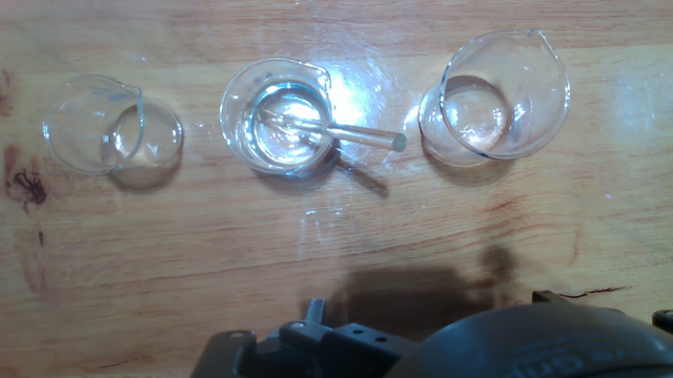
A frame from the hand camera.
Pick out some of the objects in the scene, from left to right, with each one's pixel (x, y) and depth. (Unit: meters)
1. clear glass beaker: [94, 125]; 0.423 m
2. clear glass beaker: [281, 86]; 0.414 m
3. clear glass beaker: [504, 95]; 0.424 m

